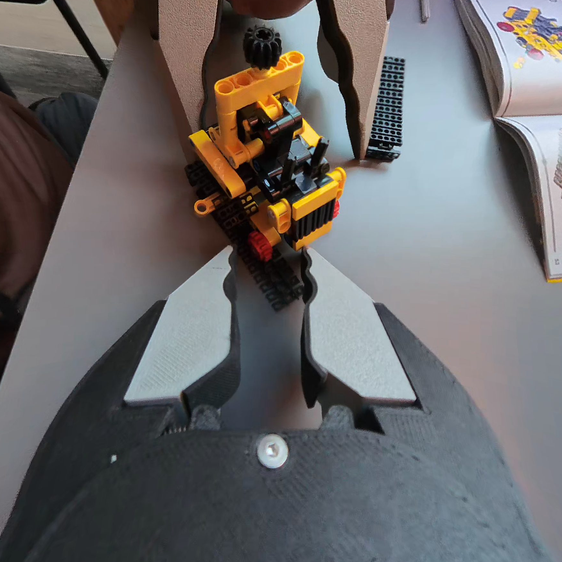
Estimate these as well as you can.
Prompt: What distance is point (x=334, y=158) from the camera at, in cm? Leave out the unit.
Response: 17.1

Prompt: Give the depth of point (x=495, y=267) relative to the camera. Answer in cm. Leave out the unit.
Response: 16.4

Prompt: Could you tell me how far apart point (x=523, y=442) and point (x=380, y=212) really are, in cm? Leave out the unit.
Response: 14.5

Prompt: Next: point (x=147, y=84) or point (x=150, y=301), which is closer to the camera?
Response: point (x=150, y=301)

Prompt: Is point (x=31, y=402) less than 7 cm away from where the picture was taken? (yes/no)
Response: No

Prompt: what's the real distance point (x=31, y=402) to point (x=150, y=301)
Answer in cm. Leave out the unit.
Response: 7.5

